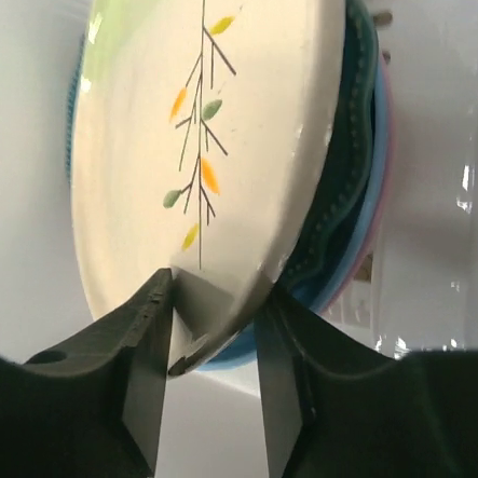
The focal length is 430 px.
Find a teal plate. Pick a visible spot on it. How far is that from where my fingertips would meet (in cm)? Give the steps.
Where the fingertips would meet: at (214, 278), depth ≈ 14.9 cm
Teal plate: at (349, 160), depth ≈ 14.5 cm
Ahead = object depth − fingertip depth = 14.5 − 14.9 = -0.4 cm
Right of the fingertips ≈ 4.6 cm
Down from the fingertips ≈ -4.1 cm
Straight-line distance = √(ahead² + right² + down²) = √((-0.4)² + 4.6² + (-4.1)²) = 6.2 cm
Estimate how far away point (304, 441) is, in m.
0.069
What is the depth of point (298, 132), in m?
0.097
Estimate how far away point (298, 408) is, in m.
0.071
